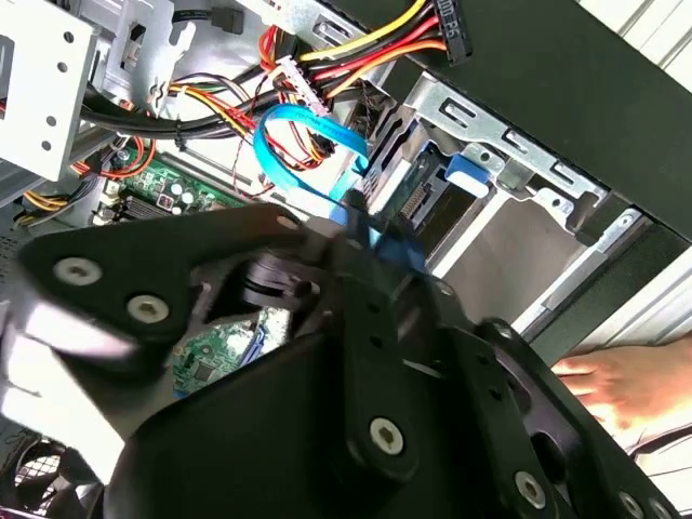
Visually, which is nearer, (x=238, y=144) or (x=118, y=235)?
(x=118, y=235)

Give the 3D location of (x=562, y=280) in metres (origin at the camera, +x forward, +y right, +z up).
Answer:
(0.174, 0.089, -0.010)

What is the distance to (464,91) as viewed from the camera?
132 millimetres

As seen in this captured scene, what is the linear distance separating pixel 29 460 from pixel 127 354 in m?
0.35

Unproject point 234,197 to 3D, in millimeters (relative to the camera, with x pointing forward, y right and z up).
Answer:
(324, -84, 46)

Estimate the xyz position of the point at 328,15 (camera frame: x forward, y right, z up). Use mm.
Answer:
(124, -5, 71)

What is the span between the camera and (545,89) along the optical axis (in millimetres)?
131

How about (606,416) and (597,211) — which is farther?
(606,416)

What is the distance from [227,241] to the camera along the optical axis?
9.6 centimetres

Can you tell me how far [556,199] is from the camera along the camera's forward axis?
16.5cm

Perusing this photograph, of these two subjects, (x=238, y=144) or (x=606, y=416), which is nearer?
(x=238, y=144)

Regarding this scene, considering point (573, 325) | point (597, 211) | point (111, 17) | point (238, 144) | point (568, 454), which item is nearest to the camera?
point (568, 454)

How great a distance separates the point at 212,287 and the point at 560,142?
11.8cm

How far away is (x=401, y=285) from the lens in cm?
13.4

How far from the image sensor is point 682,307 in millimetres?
389

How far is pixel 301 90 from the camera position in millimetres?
134

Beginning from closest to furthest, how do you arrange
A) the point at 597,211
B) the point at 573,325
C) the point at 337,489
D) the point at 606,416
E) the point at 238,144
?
the point at 337,489
the point at 597,211
the point at 573,325
the point at 238,144
the point at 606,416

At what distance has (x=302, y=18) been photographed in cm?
12.5

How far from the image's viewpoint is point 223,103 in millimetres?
232

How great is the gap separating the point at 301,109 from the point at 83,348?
14.4cm

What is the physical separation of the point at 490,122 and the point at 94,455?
5.39 inches

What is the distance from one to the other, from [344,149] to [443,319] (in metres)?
0.21

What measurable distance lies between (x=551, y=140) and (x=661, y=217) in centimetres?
5.4
